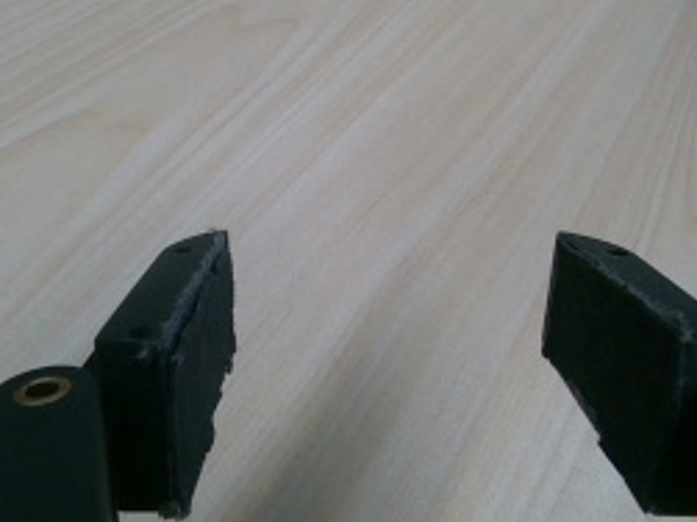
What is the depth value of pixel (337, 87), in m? Depth: 0.218m.
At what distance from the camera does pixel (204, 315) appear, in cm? 8.3cm.
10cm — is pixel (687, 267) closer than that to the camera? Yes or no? No.
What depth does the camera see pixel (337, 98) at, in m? The depth is 0.215m.
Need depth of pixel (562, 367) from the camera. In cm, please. It's 10.2cm away.
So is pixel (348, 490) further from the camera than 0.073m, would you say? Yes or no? Yes.
